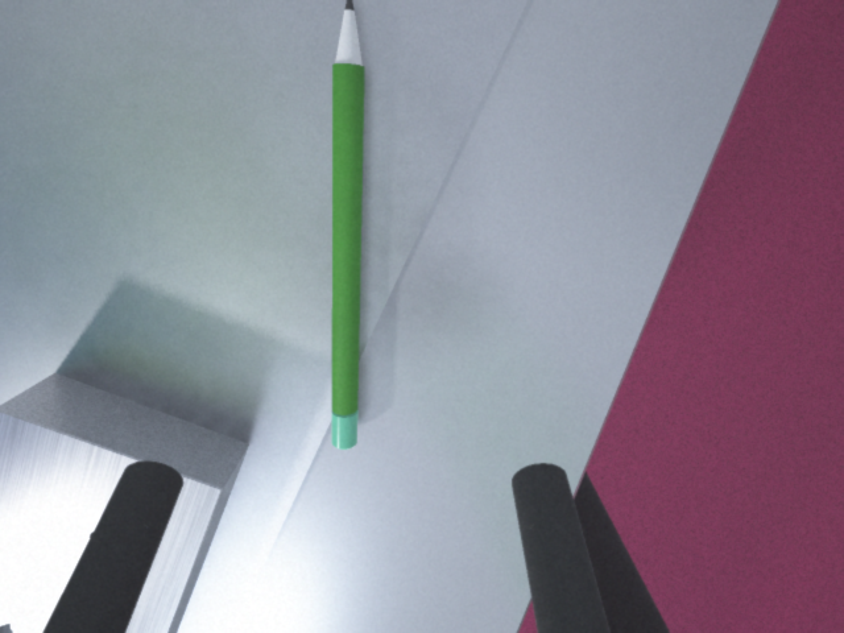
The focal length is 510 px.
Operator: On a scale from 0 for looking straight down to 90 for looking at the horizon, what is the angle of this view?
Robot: 18 degrees.
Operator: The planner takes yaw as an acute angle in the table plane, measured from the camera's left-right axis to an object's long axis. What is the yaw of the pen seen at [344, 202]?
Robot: 87 degrees.
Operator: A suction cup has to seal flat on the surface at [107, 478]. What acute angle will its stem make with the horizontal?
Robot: 90 degrees.
